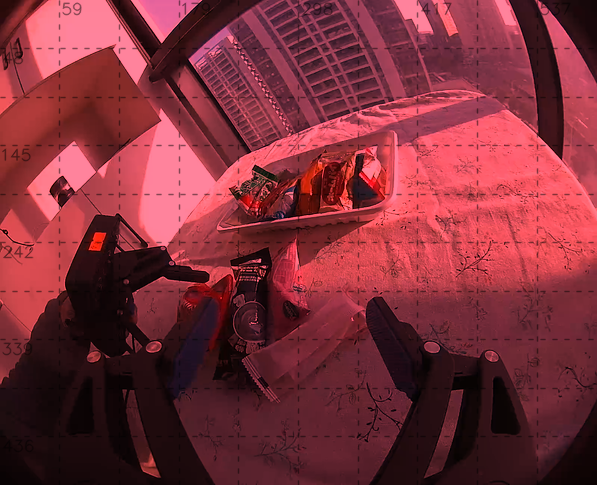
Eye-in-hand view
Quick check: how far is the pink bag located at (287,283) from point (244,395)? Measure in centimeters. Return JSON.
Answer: {"answer_cm": 11.3}
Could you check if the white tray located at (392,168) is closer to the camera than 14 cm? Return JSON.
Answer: {"answer": false}
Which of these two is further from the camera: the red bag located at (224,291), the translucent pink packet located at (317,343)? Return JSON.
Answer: {"answer": "red bag"}
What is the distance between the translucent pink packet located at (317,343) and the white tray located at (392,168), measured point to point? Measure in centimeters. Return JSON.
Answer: {"answer_cm": 20.4}
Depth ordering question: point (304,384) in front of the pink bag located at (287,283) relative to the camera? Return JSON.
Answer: {"answer": true}
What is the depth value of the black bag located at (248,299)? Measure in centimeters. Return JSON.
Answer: {"answer_cm": 21.7}
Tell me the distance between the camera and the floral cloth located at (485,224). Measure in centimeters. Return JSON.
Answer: {"answer_cm": 16.0}
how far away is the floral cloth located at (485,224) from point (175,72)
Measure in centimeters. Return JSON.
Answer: {"answer_cm": 90.0}
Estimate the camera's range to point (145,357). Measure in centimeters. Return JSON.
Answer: {"answer_cm": 6.2}
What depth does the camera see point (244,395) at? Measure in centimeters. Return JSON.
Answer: {"answer_cm": 16.8}
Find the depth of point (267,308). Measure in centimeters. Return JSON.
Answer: {"answer_cm": 21.5}
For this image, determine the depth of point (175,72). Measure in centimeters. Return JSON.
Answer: {"answer_cm": 56.3}
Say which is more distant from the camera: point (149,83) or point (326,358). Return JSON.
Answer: {"answer": "point (149,83)"}
